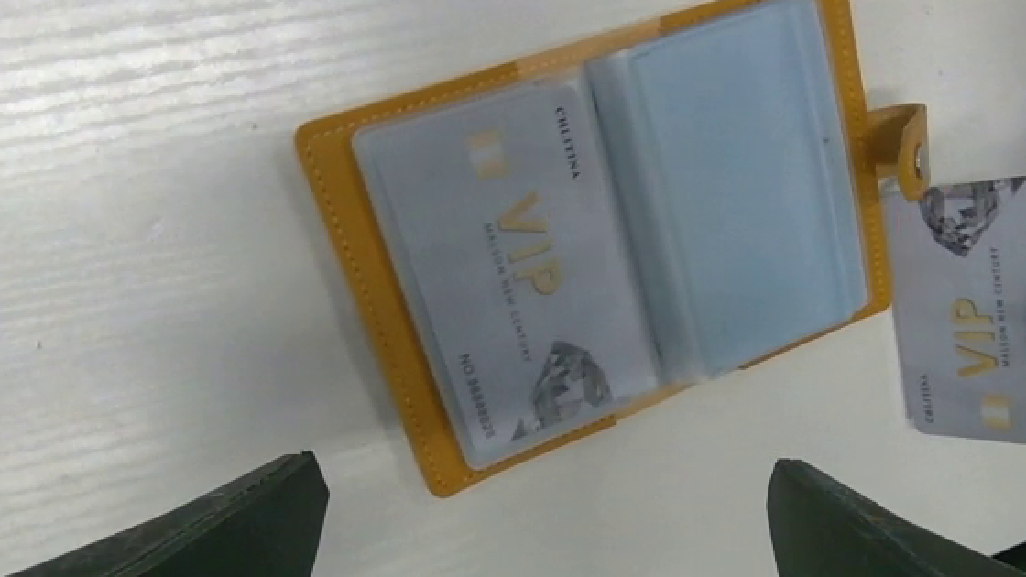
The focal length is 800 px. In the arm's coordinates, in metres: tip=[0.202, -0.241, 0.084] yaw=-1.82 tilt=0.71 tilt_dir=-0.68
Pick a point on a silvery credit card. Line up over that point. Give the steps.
Silvery credit card: pixel (484, 173)
Going straight down, the gripper lands at: (470, 384)
Offset right in the image ≈ 0.005 m
Offset up in the image ≈ 0.054 m
Image right, in the arm's axes = (cos(yaw), sin(yaw)) = (cos(-1.82), sin(-1.82)) = (-0.247, -0.969)
Image up, in the arm's axes = (-sin(yaw), cos(yaw)) = (0.969, -0.247)
Move = offset right × image right + offset up × image up = 0.005 × (-0.247, -0.969) + 0.054 × (0.969, -0.247) = (0.051, -0.018) m
Goal = tip + move = (0.202, -0.241) + (0.051, -0.018) = (0.253, -0.259) m
Length of the move = √(0.051² + (-0.018)²) = 0.054 m
Lined up to begin with (within 0.02 m)? 0.054 ≥ 0.02, so no
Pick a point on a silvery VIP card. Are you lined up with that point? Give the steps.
Silvery VIP card: pixel (986, 255)
Going straight down, the gripper lands at: (470, 384)
Offset right in the image ≈ 0.152 m
Offset up in the image ≈ 0.031 m
Image right, in the arm's axes = (cos(yaw), sin(yaw)) = (cos(-1.82), sin(-1.82)) = (-0.247, -0.969)
Image up, in the arm's axes = (-sin(yaw), cos(yaw)) = (0.969, -0.247)
Move = offset right × image right + offset up × image up = 0.152 × (-0.247, -0.969) + 0.031 × (0.969, -0.247) = (-0.008, -0.155) m
Goal = tip + move = (0.202, -0.241) + (-0.008, -0.155) = (0.194, -0.396) m
Length of the move = √((-0.008)² + (-0.155)²) = 0.155 m
Lined up (within 0.02 m)? 0.155 ≥ 0.02, so no
